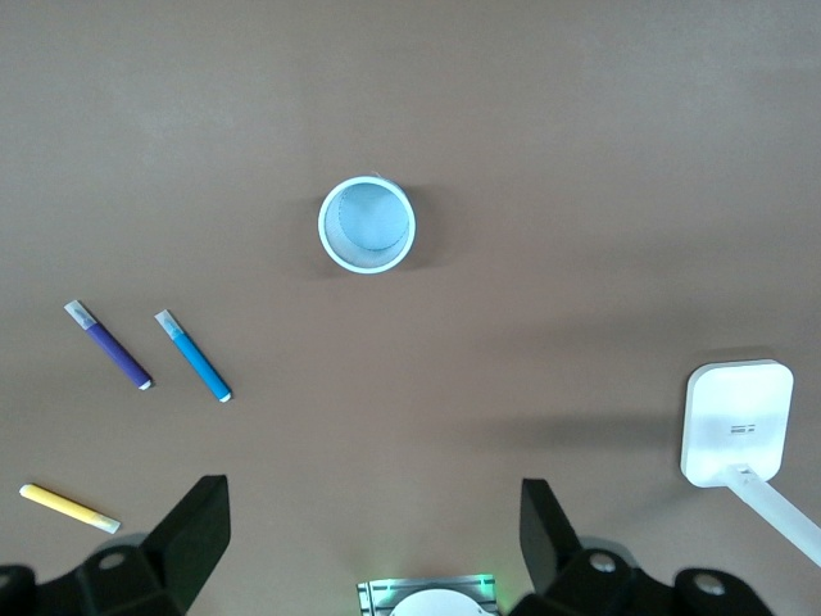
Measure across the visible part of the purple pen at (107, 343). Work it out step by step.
True span: about 13.4 cm
Edges: (69, 303), (149, 386)
Span in the image = sqrt((149 - 69)^2 + (386 - 303)^2) = 115 px
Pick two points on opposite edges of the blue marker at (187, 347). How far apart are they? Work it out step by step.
True span: about 13.3 cm
Edges: (160, 313), (228, 399)
Span in the image = sqrt((228 - 160)^2 + (399 - 313)^2) = 110 px
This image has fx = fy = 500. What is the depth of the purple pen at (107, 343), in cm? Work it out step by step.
Depth = focal length * true span / span in the image = 500 * 13.4 / 115 = 58.3 cm
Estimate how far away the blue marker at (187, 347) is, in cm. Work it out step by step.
Depth = focal length * true span / span in the image = 500 * 13.3 / 110 = 60.5 cm
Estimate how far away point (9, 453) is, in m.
0.654
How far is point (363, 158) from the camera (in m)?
0.538
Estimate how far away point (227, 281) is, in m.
0.580
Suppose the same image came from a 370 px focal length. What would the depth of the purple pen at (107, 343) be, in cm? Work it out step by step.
Depth = focal length * true span / span in the image = 370 * 13.4 / 115 = 43.1 cm
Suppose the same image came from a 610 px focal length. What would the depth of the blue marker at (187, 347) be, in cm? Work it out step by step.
Depth = focal length * true span / span in the image = 610 * 13.3 / 110 = 73.8 cm
